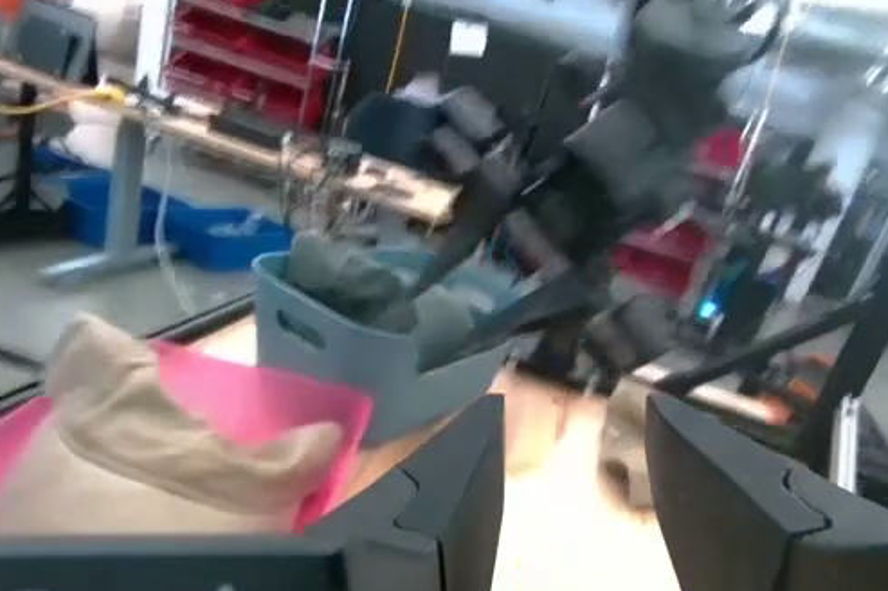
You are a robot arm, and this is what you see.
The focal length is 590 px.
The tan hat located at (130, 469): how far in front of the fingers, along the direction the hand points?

136 mm

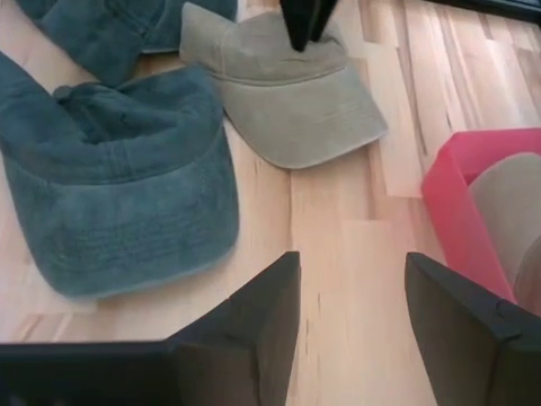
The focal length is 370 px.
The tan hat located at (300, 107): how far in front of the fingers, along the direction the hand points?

235 mm

